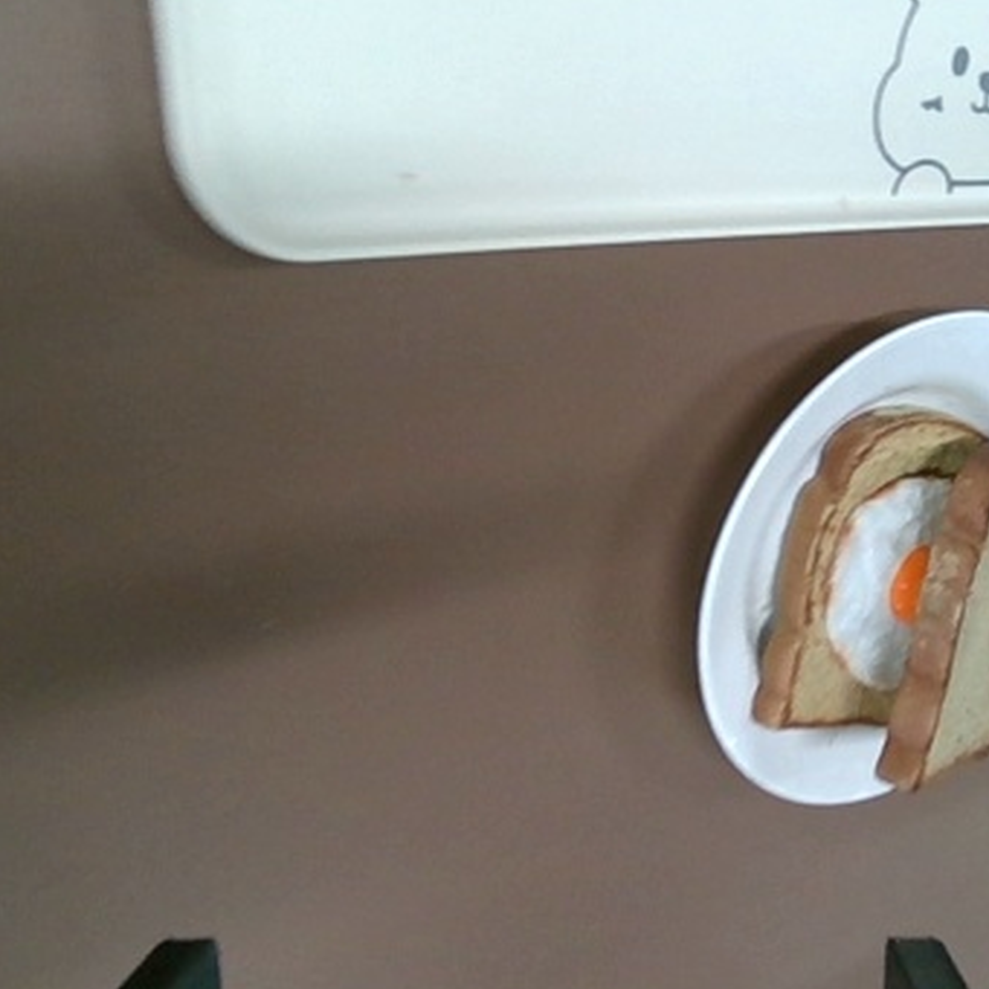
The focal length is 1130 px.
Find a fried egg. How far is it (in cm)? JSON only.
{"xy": [880, 569], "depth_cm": 45.3}
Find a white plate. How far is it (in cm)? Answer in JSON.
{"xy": [439, 39], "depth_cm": 32.3}
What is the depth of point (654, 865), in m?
0.497
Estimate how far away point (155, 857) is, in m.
0.368
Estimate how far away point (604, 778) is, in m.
0.462
